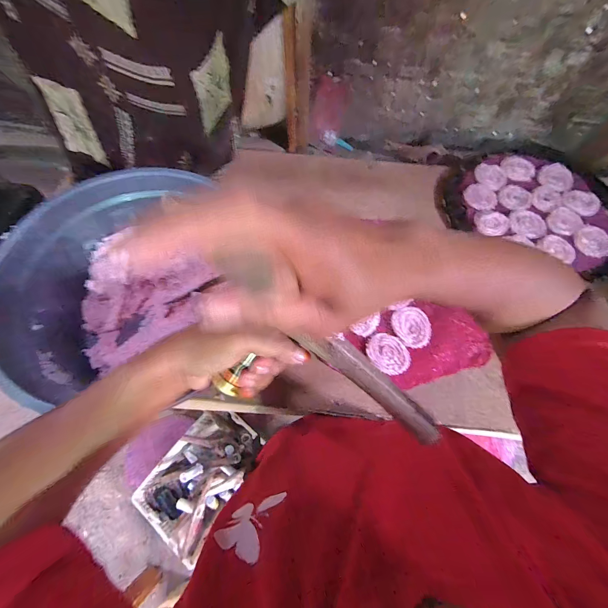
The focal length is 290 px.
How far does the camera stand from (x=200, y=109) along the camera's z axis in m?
0.602

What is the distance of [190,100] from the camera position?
0.604m

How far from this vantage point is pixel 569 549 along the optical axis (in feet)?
0.533

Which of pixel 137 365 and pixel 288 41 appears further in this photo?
pixel 288 41

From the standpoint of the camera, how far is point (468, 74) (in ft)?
2.389

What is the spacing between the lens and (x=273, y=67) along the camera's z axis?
2.403ft

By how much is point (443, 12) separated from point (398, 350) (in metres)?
0.740

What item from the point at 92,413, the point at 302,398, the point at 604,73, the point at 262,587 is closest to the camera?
the point at 262,587

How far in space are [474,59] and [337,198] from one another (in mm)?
463

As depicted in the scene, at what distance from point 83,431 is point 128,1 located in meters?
0.711

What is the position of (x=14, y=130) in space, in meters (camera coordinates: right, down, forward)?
(-0.985, -0.589, 0.977)

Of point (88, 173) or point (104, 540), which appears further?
point (104, 540)

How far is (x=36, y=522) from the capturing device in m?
0.207

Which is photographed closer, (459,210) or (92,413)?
(92,413)

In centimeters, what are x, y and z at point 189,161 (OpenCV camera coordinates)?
(-26.4, -32.8, 66.0)

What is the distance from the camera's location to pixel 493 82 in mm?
733

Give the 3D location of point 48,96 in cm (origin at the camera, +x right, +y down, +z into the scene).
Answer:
(-49.9, -40.6, 56.2)

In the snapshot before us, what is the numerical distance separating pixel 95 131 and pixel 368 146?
71.2cm

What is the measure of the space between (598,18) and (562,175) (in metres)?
0.299

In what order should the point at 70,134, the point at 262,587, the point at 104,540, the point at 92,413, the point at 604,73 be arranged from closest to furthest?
the point at 262,587 → the point at 92,413 → the point at 70,134 → the point at 604,73 → the point at 104,540

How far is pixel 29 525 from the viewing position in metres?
0.204

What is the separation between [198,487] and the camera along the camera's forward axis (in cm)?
110.1

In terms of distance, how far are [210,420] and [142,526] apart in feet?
1.834
